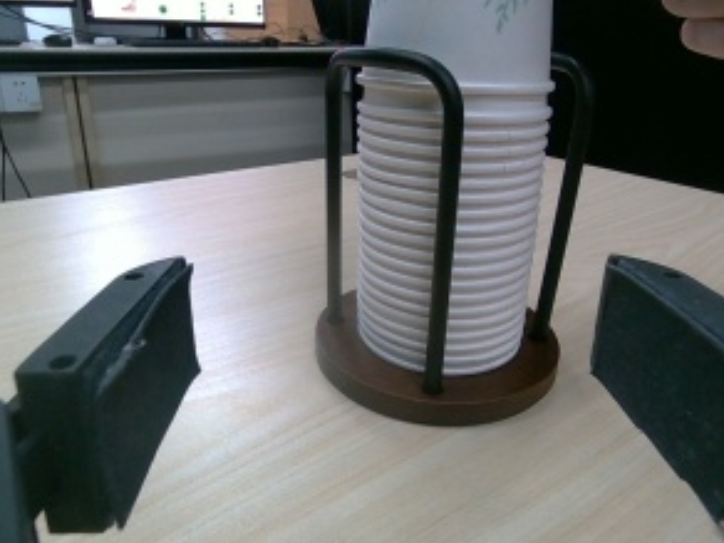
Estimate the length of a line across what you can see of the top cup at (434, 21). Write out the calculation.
Actual size ≈ 6.1 cm
Edges: (370, 21), (551, 21)
Size in the image = 551 − 370 = 181 px
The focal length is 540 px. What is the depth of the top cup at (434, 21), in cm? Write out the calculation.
Depth = focal length × actual size / size in the image = 540 × 6.1 / 181 = 18.2 cm
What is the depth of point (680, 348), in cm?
7.5
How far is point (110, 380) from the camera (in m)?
0.068
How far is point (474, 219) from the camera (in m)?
0.188
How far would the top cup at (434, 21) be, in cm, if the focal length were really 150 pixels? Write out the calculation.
Depth = focal length × actual size / size in the image = 150 × 6.1 / 181 = 5.1 cm
